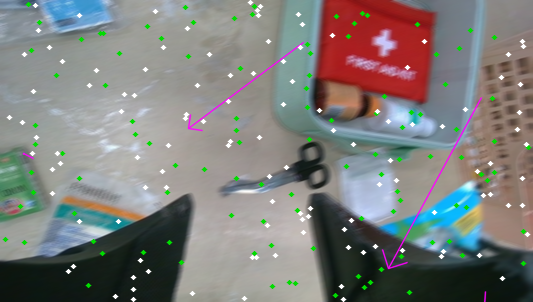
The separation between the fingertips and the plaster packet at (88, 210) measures 209 millimeters.
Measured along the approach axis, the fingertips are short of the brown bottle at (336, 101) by 171 millimeters.
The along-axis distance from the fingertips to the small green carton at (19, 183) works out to 57 millimeters.
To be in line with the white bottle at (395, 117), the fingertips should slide 168 millimeters to the right.
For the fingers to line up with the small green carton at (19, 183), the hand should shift 212 millimeters to the left.
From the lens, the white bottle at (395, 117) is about 344 millimeters away.
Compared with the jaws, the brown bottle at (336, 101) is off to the right.
